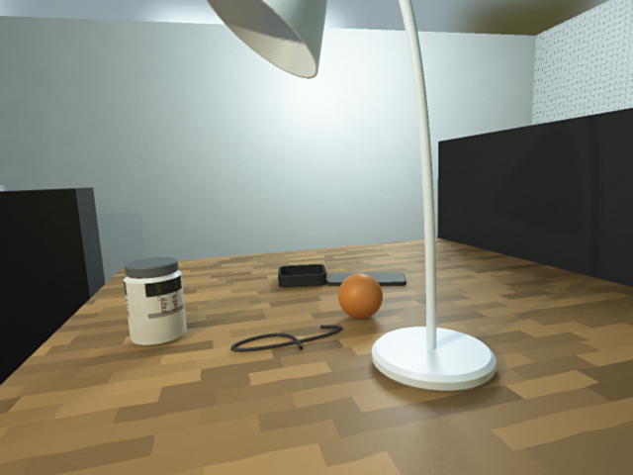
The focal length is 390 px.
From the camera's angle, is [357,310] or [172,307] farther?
[357,310]

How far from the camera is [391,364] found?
0.407m

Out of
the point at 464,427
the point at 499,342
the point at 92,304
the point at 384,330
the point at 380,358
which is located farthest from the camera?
the point at 92,304

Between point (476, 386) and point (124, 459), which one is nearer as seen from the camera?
point (124, 459)

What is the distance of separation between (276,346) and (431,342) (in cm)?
19.0

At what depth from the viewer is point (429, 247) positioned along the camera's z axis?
418 millimetres

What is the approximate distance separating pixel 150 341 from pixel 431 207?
0.388m

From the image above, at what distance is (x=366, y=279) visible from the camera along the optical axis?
1.868ft

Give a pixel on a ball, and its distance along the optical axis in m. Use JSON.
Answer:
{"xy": [360, 296], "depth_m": 0.556}

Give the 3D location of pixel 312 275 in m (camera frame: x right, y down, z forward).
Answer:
(-0.009, 0.075, 0.768)

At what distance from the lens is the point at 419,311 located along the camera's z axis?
0.610 meters

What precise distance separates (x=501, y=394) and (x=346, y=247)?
80.4 centimetres

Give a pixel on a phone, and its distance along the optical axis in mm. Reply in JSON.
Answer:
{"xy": [379, 277], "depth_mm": 786}

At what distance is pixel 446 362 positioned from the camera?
15.95 inches

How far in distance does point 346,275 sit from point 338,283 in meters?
0.052

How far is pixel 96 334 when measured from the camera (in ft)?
1.854

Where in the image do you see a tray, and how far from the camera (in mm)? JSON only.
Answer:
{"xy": [302, 279], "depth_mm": 768}

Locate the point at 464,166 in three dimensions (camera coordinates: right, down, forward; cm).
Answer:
(42.2, -20.2, 111.7)

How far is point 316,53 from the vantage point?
34.0 centimetres

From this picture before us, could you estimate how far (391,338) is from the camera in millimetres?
469
